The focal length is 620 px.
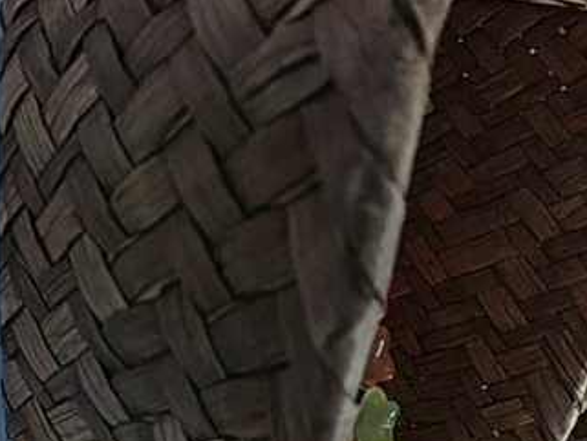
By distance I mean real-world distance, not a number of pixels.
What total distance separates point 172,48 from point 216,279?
0.023 m

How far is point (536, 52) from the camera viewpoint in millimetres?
139

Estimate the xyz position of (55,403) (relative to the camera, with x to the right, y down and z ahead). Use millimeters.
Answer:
(-37, 29, 90)

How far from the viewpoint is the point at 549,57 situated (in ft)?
0.449

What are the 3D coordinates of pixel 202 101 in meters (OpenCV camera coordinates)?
(-0.009, -0.011, 0.058)

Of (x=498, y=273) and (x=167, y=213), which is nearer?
(x=167, y=213)

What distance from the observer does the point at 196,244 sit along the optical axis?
0.061m

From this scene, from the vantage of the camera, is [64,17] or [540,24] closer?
[64,17]

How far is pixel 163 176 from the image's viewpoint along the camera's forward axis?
6.3cm

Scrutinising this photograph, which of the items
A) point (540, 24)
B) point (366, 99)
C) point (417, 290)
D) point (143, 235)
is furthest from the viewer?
point (417, 290)

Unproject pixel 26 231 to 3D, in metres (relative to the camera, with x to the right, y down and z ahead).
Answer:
(-0.040, 0.002, 0.087)

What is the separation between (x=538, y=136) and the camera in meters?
0.142

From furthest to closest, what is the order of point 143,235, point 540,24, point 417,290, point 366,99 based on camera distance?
point 417,290
point 540,24
point 143,235
point 366,99

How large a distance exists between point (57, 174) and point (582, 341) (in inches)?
4.83

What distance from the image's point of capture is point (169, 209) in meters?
0.063

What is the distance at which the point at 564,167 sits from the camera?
0.454 ft

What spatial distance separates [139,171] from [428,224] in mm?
112

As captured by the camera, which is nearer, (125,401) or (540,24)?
(125,401)

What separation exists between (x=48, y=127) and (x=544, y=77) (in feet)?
0.369

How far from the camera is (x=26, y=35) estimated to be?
0.272 ft

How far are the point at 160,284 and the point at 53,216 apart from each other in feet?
0.079

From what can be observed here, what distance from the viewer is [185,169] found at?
6.1 centimetres

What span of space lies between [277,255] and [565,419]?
0.122 meters
